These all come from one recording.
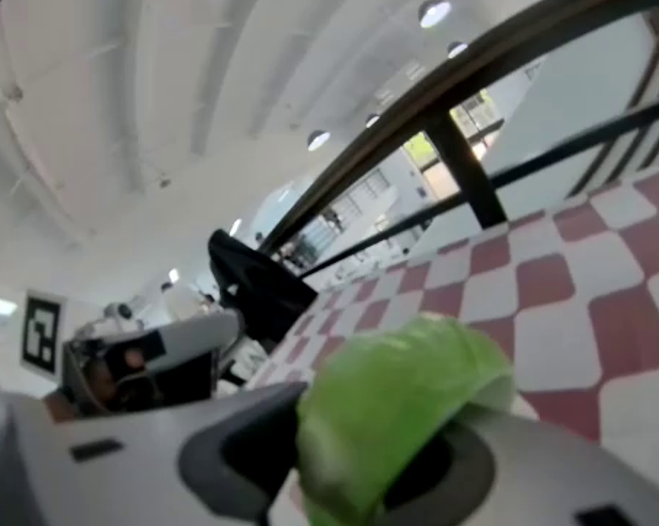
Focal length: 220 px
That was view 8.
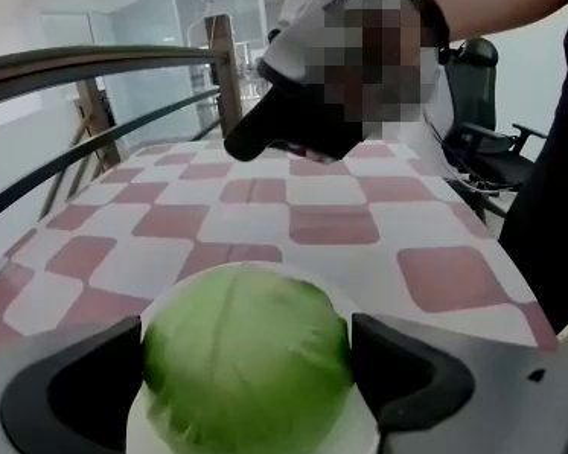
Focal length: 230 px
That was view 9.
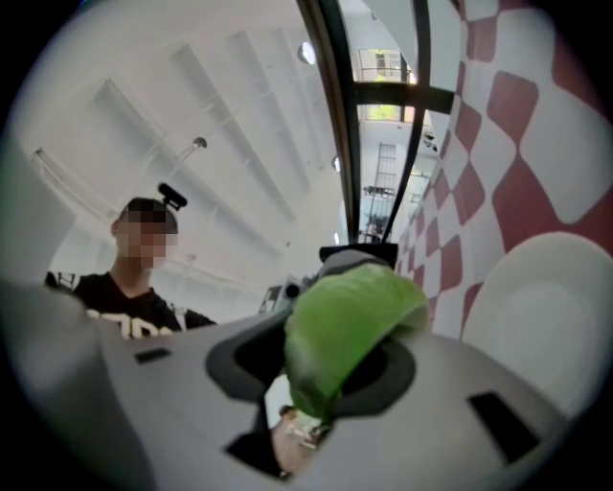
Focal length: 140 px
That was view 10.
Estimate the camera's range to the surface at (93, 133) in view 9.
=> 1.72 meters
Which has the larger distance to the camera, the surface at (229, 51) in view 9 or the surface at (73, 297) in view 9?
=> the surface at (229, 51) in view 9
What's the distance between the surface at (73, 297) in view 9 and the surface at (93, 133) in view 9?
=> 2.51 meters
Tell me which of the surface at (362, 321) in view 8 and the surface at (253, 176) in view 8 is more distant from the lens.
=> the surface at (253, 176) in view 8
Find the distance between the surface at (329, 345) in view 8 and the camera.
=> 0.43 meters
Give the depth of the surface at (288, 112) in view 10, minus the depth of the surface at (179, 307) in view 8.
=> 1.16 meters
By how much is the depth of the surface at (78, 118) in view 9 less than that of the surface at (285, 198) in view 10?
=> 3.42 meters
